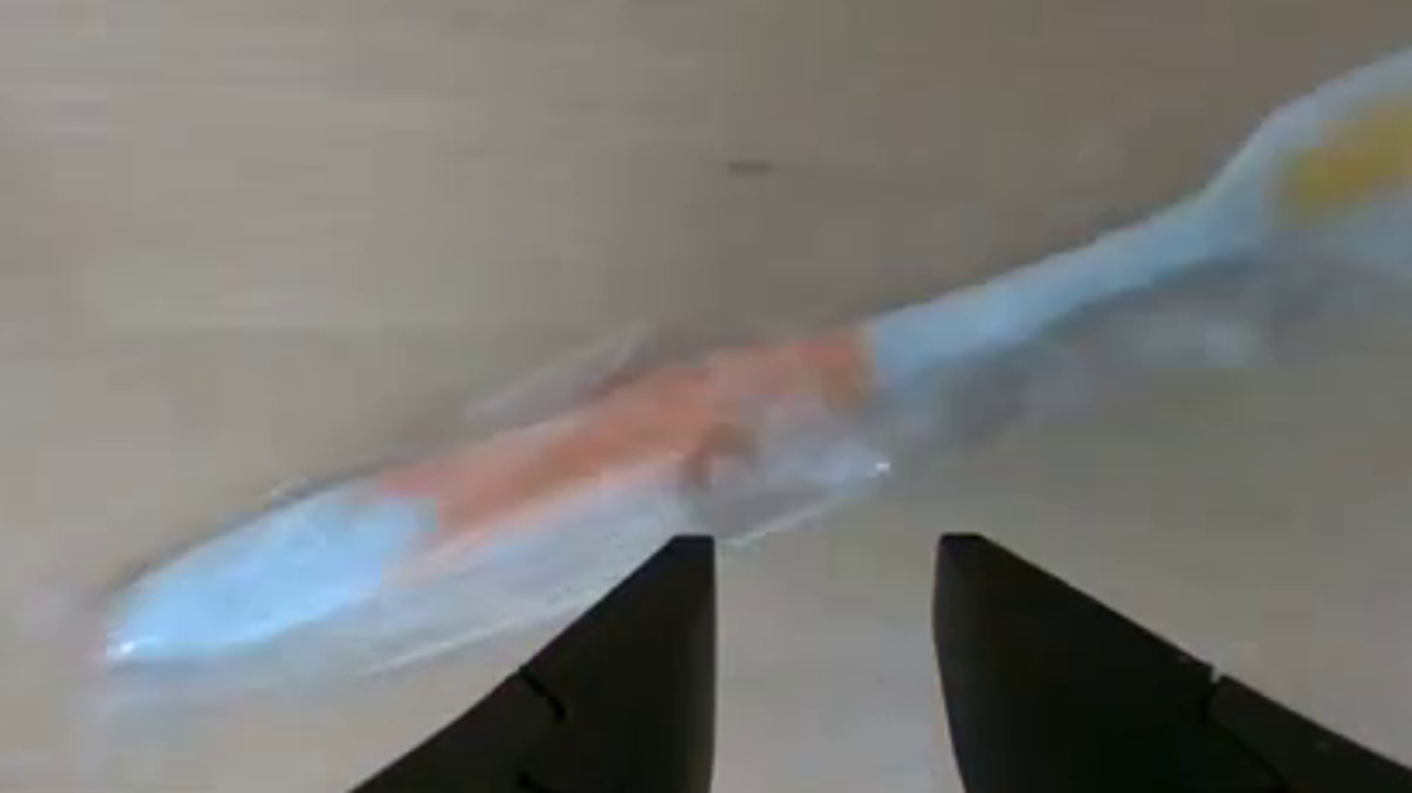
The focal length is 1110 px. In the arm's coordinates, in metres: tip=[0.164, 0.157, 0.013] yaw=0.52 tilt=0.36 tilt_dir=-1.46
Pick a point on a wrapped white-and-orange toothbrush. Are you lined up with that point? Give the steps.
Wrapped white-and-orange toothbrush: pixel (747, 434)
Going straight down, the gripper lands at: (836, 458)
Offset right in the picture ≈ -0.010 m
Offset up in the picture ≈ 0.001 m
Picture right, in the arm's axes = (cos(yaw), sin(yaw)) = (cos(0.52), sin(0.52)) = (0.868, 0.497)
Picture up, in the arm's axes = (-sin(yaw), cos(yaw)) = (-0.497, 0.868)
Move = offset right * picture right + offset up * picture up = -0.010 * (0.868, 0.497) + 0.001 * (-0.497, 0.868) = (-0.009, -0.004) m
Target = tip + move = (0.164, 0.157) + (-0.009, -0.004) = (0.155, 0.153) m
Length of the move = sqrt((-0.009)^2 + (-0.004)^2) = 0.010 m
Lined up (within 0.02 m)? 0.010 < 0.02, so yes
